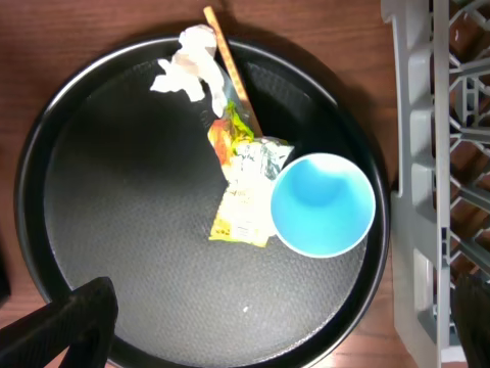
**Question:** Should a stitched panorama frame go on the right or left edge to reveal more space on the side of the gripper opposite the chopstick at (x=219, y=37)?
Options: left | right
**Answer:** right

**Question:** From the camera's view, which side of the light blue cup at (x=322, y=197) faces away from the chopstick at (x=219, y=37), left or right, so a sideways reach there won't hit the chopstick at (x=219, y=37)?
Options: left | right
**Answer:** right

